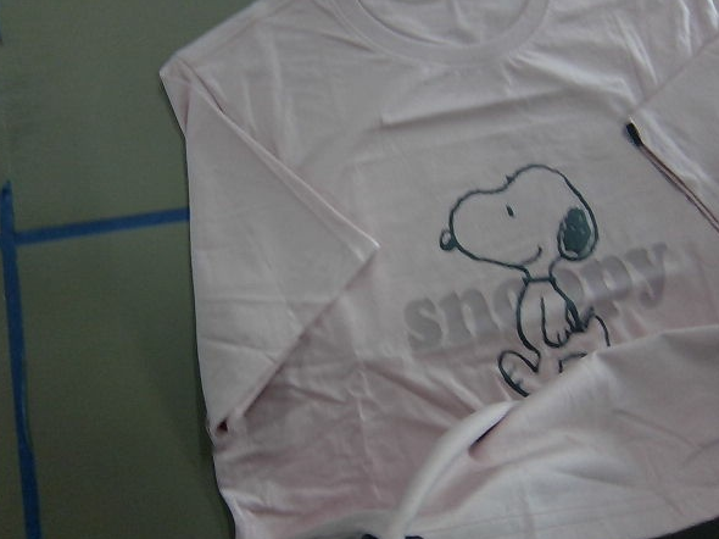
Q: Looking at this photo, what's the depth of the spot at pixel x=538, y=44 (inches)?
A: About 18.0 in.
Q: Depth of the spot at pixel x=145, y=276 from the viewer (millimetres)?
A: The depth is 398 mm.
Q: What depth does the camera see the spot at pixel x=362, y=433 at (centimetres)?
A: Close to 39.5 cm.
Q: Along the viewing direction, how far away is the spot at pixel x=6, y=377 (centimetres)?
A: 37.9 cm from the camera.
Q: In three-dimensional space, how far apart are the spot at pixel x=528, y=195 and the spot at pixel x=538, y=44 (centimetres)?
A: Estimated: 12.7 cm.
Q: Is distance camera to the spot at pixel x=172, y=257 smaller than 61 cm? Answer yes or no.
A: Yes
